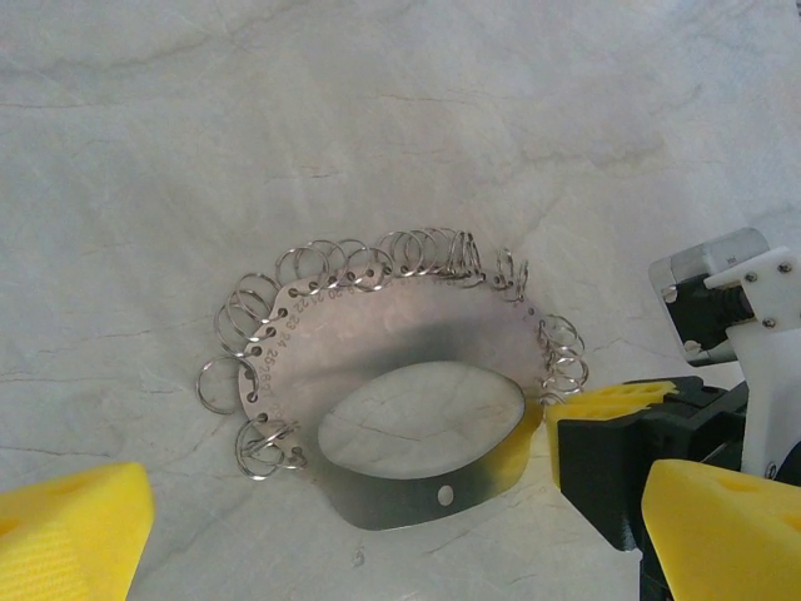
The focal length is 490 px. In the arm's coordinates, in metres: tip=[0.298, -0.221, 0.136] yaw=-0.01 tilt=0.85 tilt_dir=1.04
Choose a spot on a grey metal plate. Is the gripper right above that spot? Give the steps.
Grey metal plate: pixel (338, 338)
Spot straight below the gripper: (247, 460)
Gap right in the picture: about 0.035 m
Gap up in the picture: about 0.050 m
Picture right, in the arm's axes = (cos(yaw), sin(yaw)) = (cos(-0.01), sin(-0.01)) = (1.000, -0.010)
Picture up, in the arm's axes = (-sin(yaw), cos(yaw)) = (0.010, 1.000)
Move = gap right * picture right + gap up * picture up = 0.035 * (1.000, -0.010) + 0.050 * (0.010, 1.000) = (0.036, 0.050) m
New position = tip + move = (0.298, -0.221) + (0.036, 0.050) = (0.334, -0.171) m
Distance to move = sqrt(0.036^2 + 0.050^2) = 0.062 m
Lined up (within 0.02 m)? 0.062 >= 0.02, so no
